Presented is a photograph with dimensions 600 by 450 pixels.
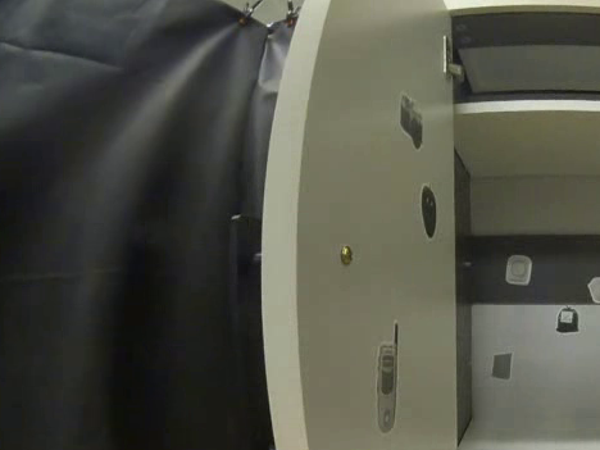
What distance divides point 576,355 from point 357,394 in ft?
1.697

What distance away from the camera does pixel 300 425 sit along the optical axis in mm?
120

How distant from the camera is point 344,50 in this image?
0.170 meters

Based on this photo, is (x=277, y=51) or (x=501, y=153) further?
(x=277, y=51)

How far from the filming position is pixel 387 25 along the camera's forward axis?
0.726 feet

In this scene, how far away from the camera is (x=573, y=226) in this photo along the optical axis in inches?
20.22

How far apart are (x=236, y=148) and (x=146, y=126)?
0.226 metres

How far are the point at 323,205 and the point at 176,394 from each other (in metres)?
0.577

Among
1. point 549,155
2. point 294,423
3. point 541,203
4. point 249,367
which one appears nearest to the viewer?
point 294,423

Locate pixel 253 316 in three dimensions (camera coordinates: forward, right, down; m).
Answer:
(0.770, -0.094, 0.189)

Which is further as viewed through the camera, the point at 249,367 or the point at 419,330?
the point at 249,367

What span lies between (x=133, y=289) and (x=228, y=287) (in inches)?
8.14

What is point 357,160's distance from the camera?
179 millimetres

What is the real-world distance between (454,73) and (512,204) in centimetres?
29.8

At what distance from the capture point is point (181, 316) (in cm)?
65.1

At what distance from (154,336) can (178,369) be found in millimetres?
75

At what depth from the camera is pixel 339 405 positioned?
0.140 m

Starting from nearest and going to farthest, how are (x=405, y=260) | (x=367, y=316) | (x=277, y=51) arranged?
(x=367, y=316), (x=405, y=260), (x=277, y=51)

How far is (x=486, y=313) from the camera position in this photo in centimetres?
56.6

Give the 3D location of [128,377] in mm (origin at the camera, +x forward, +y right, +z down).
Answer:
(538, -272, 224)

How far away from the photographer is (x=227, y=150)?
0.823m

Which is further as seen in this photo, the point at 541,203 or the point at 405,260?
the point at 541,203

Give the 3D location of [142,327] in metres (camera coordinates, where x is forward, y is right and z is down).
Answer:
(0.585, -0.251, 0.155)
